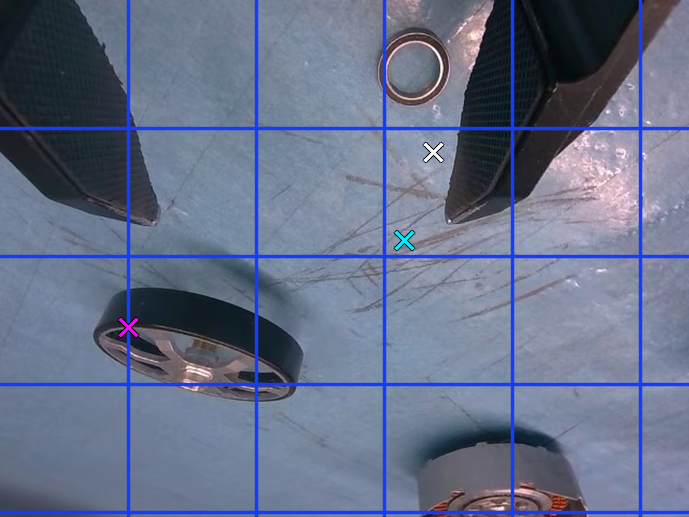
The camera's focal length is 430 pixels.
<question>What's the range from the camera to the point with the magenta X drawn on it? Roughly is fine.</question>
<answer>Roughly 6 inches from the viewpoint.</answer>
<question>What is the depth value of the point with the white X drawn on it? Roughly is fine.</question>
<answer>6 inches or so.</answer>
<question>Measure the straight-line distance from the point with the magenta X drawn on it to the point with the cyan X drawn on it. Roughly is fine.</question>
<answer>Roughly 4 inches.</answer>
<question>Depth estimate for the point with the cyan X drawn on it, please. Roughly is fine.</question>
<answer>It's roughly 7 inches from the lens.</answer>
